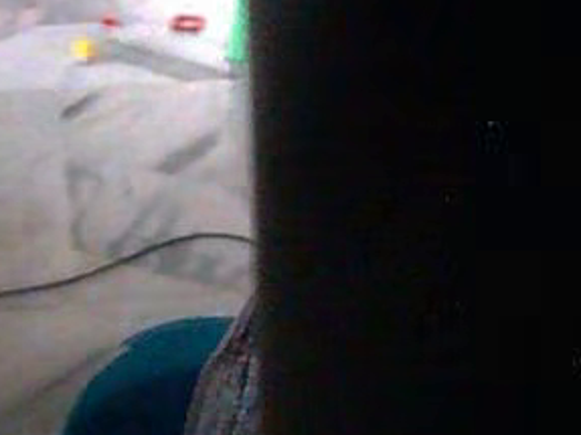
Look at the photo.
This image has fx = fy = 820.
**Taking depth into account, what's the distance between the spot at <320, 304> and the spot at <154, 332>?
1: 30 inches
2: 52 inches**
1

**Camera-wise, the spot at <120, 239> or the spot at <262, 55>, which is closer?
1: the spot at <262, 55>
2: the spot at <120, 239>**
1

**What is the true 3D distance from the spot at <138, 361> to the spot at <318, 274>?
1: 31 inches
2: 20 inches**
1

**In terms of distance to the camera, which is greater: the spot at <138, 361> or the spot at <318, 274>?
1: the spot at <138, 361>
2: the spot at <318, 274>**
1

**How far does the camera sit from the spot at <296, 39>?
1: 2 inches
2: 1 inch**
1

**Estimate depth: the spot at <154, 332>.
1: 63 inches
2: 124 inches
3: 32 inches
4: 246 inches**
3

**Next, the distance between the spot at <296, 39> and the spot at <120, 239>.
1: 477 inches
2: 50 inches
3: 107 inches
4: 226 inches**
2

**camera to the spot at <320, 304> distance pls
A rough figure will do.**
2 inches.

